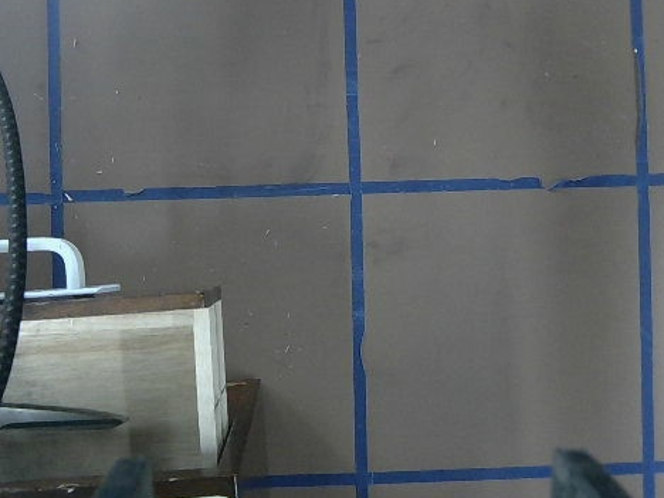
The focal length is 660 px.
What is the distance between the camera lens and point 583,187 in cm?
55.4

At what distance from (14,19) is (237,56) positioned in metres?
0.185

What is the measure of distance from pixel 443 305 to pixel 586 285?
120mm

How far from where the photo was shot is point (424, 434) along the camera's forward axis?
55.0 cm

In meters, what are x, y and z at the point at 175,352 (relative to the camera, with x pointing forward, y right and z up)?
(0.410, -0.098, -0.065)

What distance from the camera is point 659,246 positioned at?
55.9 cm

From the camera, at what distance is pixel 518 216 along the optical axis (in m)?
0.551

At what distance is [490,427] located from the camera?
1.817ft

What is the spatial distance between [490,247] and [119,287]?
302 millimetres

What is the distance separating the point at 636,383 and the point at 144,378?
1.311 ft

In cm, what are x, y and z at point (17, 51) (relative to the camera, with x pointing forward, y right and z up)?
(52.1, -25.7, 16.1)

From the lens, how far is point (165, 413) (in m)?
0.409

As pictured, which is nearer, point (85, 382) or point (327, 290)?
point (85, 382)

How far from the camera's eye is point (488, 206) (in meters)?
0.549

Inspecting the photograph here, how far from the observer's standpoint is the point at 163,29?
529mm

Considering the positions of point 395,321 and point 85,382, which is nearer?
point 85,382

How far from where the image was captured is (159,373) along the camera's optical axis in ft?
1.342

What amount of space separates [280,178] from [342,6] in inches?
5.91

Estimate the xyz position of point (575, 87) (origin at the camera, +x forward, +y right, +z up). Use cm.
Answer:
(55.2, 20.0, 13.4)

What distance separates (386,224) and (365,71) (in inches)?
5.01
